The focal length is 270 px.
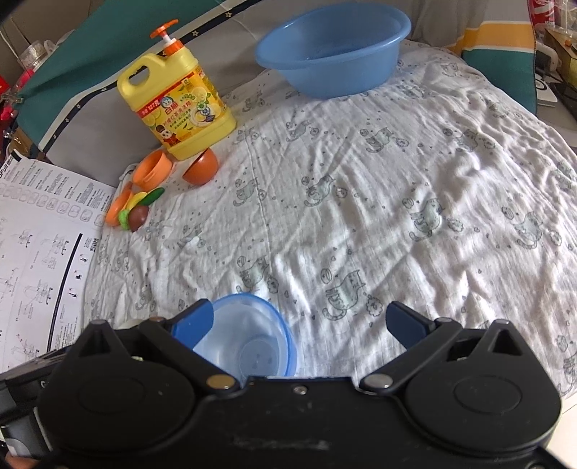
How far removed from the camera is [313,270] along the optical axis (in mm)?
258

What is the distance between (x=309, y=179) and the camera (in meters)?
0.326

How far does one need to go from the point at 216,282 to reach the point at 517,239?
319mm

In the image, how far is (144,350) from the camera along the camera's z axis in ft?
0.251

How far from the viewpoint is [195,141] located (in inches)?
18.27

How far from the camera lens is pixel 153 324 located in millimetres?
82

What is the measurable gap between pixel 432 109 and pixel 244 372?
1.283ft

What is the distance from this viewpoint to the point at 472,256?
0.645 feet

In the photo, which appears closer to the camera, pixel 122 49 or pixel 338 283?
pixel 338 283

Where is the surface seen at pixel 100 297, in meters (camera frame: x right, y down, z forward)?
(-0.379, 0.113, 0.404)

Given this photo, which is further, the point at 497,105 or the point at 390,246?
the point at 497,105

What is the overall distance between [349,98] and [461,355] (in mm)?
404

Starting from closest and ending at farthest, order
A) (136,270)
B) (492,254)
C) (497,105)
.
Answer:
(492,254)
(497,105)
(136,270)

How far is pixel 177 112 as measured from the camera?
40.9 centimetres

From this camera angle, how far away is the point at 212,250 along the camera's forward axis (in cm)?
32.9

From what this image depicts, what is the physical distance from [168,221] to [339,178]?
0.913 ft

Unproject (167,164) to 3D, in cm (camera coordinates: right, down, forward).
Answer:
(-27.0, -15.4, 49.3)
